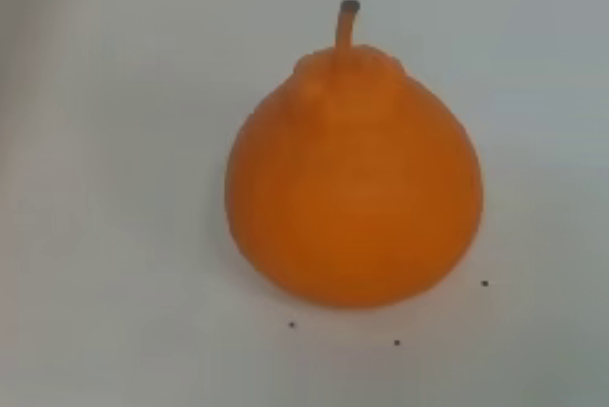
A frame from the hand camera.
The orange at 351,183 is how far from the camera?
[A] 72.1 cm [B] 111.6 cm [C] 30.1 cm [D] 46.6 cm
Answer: [D]
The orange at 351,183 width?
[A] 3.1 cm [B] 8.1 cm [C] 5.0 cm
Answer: [B]
